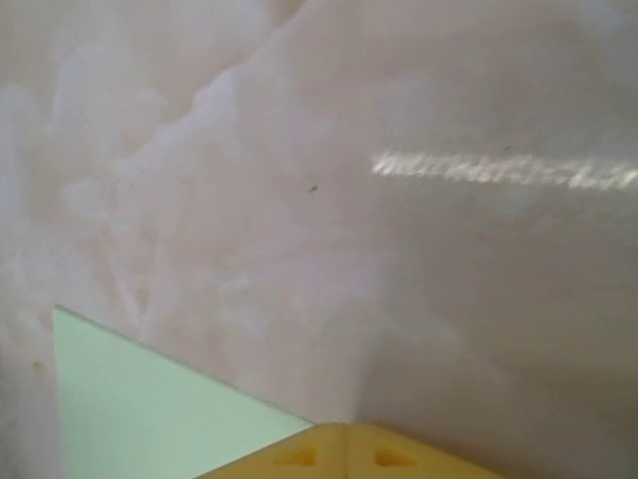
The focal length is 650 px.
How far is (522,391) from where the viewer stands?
0.08 m

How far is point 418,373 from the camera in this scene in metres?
0.09

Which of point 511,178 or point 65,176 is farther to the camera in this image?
point 65,176

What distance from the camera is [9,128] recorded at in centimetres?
14.4

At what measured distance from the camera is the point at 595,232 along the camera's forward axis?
6.9cm

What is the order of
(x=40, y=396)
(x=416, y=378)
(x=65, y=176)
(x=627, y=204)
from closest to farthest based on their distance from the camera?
(x=627, y=204), (x=416, y=378), (x=65, y=176), (x=40, y=396)

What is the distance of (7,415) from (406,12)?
5.77 inches

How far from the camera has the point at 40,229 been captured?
0.14 metres

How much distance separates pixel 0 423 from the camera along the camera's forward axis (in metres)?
0.17

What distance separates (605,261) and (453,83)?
0.03 meters

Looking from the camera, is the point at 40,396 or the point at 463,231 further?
the point at 40,396

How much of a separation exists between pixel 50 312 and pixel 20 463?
0.163 ft

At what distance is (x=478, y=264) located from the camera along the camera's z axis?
79 millimetres

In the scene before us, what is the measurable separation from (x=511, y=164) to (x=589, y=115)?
0.034 feet

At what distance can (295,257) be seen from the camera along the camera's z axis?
9.7cm

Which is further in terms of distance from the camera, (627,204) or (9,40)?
(9,40)

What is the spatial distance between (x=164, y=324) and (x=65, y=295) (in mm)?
33

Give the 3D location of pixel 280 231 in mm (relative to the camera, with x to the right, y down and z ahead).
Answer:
(-6, -1, 98)

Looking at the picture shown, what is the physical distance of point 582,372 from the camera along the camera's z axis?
0.238 feet

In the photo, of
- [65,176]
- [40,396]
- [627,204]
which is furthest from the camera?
[40,396]

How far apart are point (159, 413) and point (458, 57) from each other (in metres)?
0.09

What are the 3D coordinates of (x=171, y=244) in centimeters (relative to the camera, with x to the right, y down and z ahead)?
(-2.6, 0.1, 11.5)

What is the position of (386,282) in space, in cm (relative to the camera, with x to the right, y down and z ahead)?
(0.9, 0.6, 8.8)
